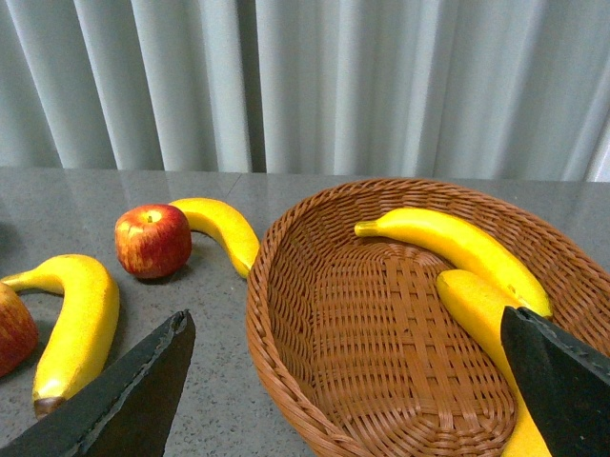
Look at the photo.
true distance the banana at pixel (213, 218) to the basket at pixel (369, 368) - 9.4 in
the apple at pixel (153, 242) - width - 2.7 in
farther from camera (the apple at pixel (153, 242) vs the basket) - the apple
